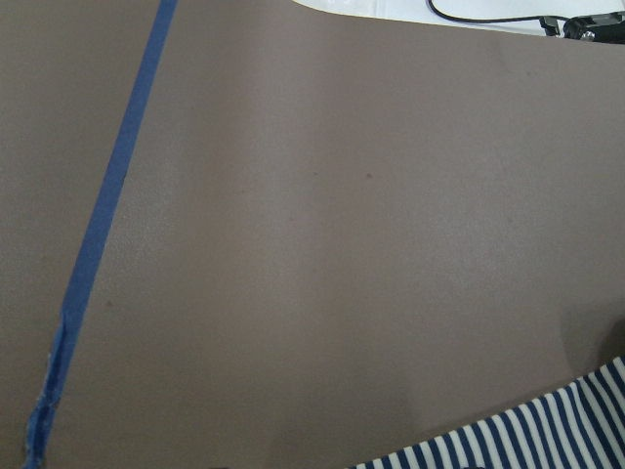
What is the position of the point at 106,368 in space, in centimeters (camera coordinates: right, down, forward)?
(-8.1, 5.1, 17.7)

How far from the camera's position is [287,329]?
0.621 feet

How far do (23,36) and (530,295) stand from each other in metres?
0.298

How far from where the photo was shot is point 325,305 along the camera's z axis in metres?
0.195

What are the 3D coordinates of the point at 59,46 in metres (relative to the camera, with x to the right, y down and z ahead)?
(-0.141, -0.106, 0.251)

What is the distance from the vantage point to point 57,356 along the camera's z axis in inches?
7.01

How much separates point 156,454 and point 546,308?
171 mm

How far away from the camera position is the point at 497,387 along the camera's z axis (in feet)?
0.606

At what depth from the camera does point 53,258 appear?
0.196 metres

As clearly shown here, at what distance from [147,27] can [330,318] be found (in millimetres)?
199

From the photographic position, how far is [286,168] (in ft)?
0.739

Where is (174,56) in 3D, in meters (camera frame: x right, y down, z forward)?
(-0.077, -0.101, 0.253)

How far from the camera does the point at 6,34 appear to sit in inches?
9.95

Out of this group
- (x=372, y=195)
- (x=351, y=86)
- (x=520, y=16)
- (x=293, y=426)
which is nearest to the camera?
(x=293, y=426)

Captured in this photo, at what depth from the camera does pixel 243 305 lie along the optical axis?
0.632ft

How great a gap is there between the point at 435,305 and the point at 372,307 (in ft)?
0.091

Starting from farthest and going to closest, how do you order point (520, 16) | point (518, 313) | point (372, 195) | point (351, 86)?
point (520, 16), point (351, 86), point (372, 195), point (518, 313)

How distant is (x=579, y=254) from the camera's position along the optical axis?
215 millimetres

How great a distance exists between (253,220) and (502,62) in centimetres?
17.9

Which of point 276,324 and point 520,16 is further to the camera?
point 520,16

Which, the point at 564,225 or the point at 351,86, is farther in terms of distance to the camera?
the point at 351,86

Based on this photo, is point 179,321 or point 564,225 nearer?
point 179,321

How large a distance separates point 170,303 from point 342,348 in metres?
0.074
